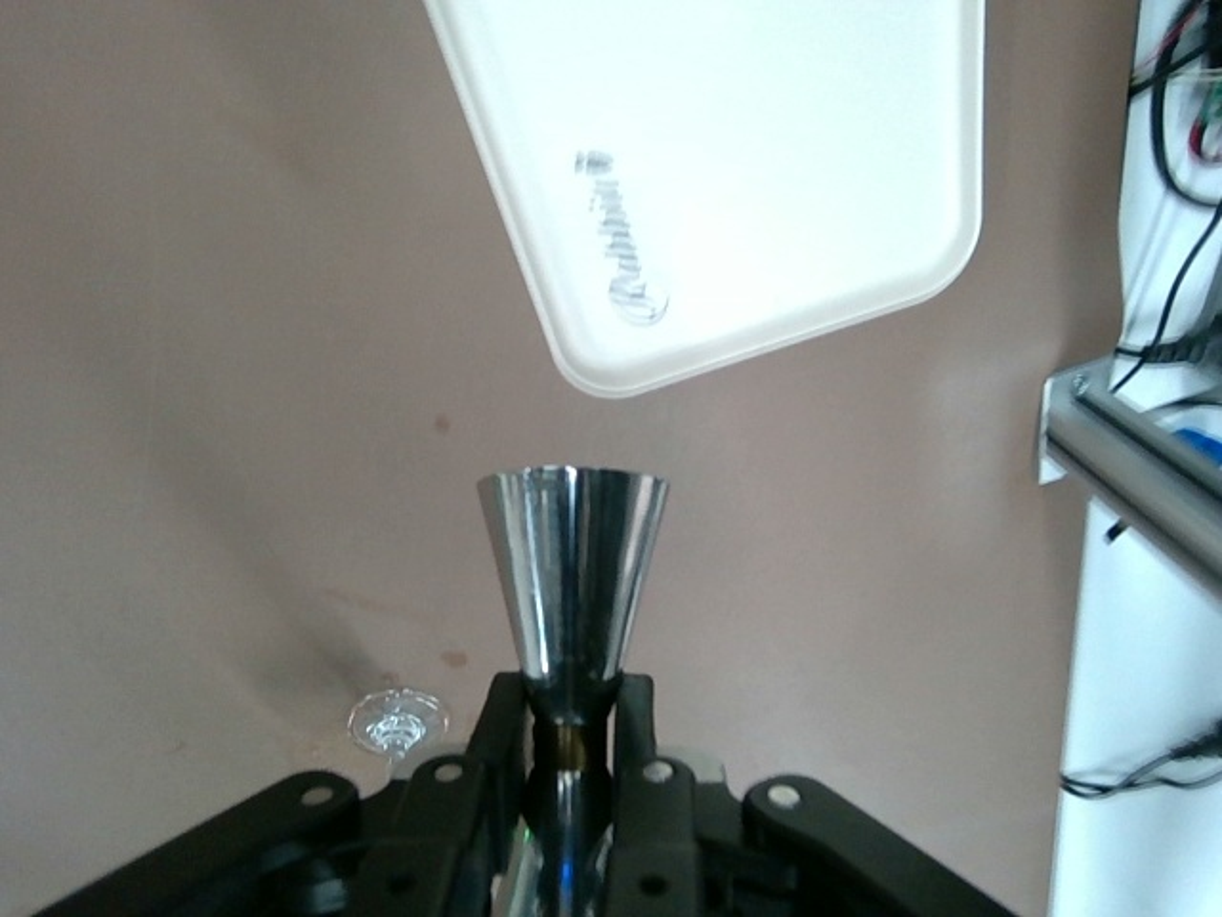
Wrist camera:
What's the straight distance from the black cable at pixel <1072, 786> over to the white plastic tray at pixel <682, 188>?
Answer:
693 millimetres.
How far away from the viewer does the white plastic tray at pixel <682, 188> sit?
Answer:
342 millimetres.
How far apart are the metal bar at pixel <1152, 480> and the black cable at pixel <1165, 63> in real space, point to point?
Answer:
199 millimetres.
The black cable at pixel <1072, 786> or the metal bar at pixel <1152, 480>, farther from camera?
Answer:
The black cable.
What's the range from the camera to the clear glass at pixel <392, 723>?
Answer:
506 millimetres.
